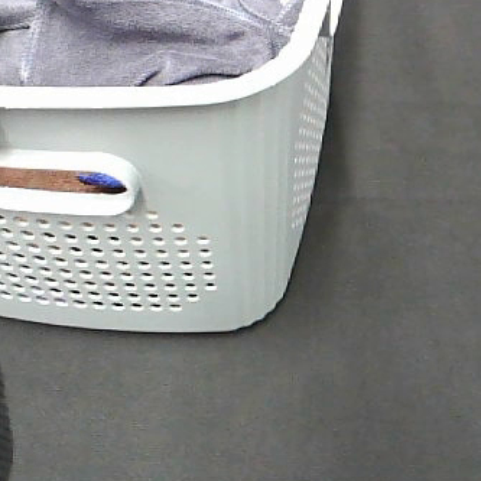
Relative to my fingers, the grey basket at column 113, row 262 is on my left.
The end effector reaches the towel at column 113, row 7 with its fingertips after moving 10 centimeters left, 4 centimeters up and 35 centimeters forward.
